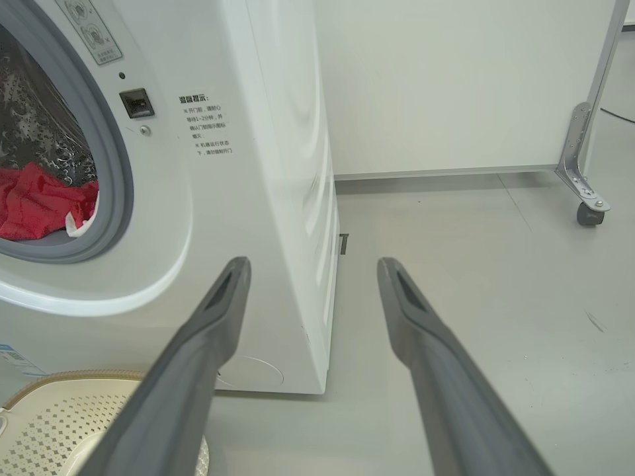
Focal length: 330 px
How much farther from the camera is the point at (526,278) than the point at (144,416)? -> 63.0 centimetres
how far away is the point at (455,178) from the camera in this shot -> 103.8 centimetres
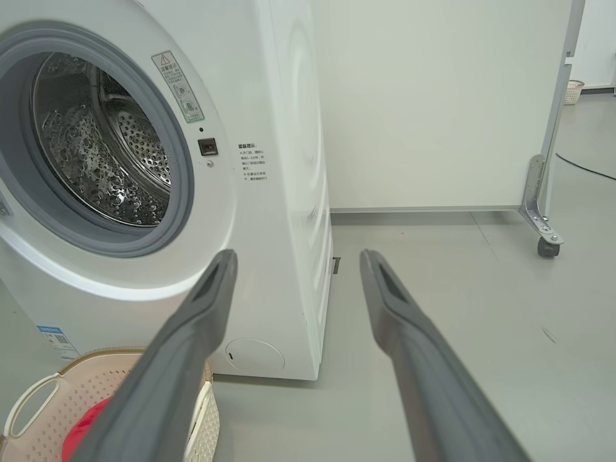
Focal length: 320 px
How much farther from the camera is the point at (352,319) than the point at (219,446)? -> 25.2 centimetres
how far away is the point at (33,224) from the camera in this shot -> 49.8 centimetres
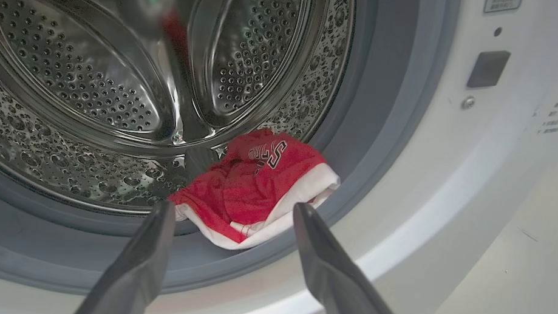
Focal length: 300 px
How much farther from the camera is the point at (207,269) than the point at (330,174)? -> 3.5 centimetres
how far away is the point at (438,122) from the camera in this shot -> 21.2 centimetres
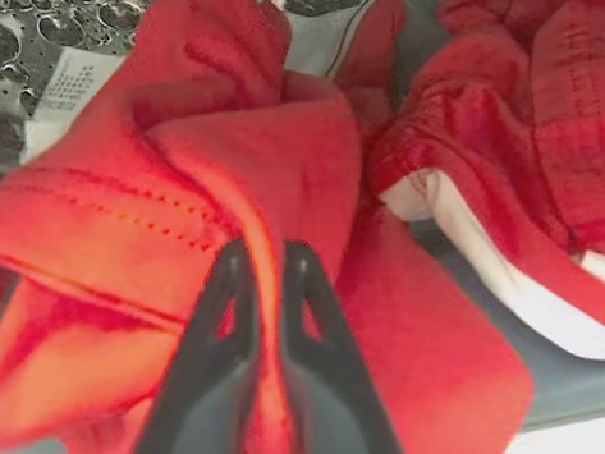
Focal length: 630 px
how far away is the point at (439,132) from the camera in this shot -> 16.8 centimetres
